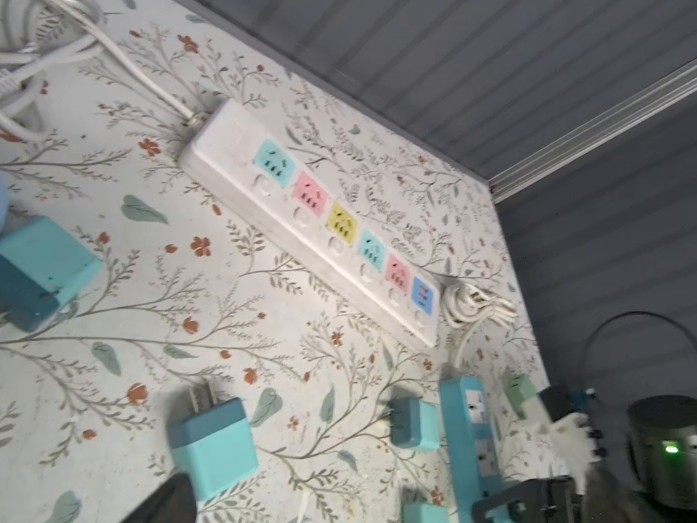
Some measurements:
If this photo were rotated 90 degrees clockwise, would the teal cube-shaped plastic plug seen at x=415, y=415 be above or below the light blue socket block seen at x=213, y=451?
below
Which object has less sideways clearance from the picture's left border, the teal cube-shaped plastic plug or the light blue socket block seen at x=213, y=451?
the light blue socket block
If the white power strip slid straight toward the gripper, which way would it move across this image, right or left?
right
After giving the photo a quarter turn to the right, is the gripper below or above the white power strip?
below
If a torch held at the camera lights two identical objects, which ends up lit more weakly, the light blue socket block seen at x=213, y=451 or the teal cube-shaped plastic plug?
the teal cube-shaped plastic plug
